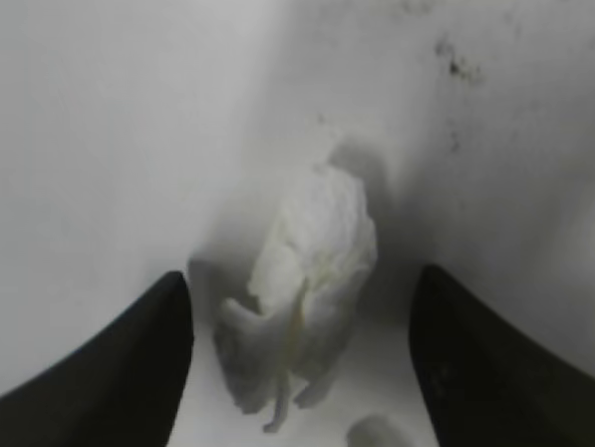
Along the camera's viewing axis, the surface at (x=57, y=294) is 13.4 cm out.
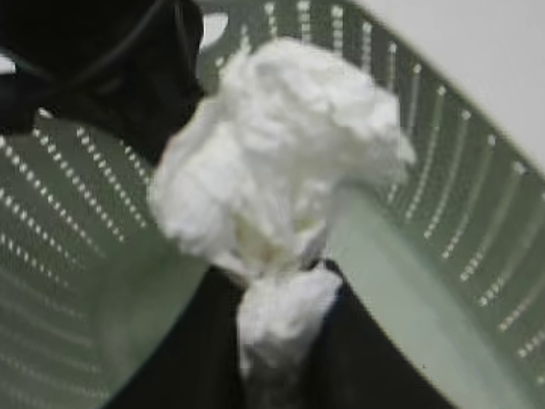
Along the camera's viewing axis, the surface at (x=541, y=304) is 23.8 cm out.
